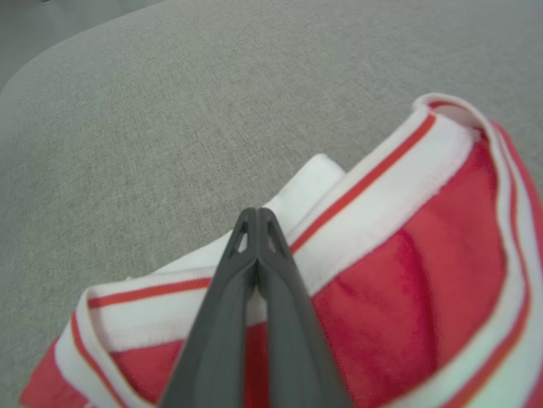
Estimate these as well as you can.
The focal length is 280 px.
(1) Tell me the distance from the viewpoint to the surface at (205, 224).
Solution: 0.132 m
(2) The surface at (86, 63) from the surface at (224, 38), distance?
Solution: 0.123 m
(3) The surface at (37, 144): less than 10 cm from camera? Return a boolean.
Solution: false
